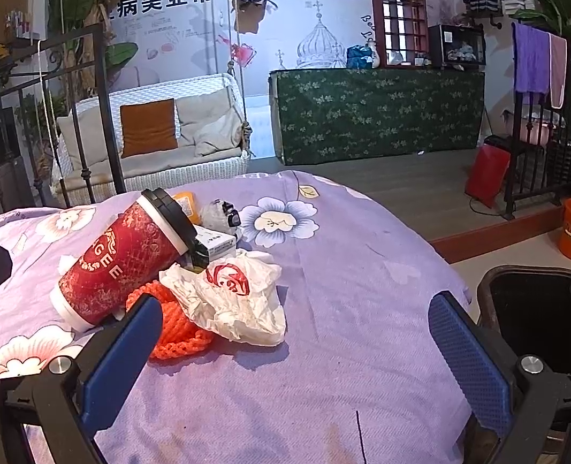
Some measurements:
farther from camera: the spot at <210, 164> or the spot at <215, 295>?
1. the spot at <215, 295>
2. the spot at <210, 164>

2.

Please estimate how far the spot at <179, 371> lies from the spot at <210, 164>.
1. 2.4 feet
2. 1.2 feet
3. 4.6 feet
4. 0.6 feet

3.

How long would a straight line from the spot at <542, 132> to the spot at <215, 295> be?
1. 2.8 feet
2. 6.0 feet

2.

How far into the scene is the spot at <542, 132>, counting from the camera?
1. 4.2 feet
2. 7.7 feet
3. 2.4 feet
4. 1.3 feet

1.

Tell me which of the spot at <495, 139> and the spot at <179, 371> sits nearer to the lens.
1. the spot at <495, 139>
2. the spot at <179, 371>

2.

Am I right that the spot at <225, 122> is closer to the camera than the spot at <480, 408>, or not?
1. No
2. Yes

1.

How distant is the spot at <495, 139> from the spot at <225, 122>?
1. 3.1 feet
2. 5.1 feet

2.

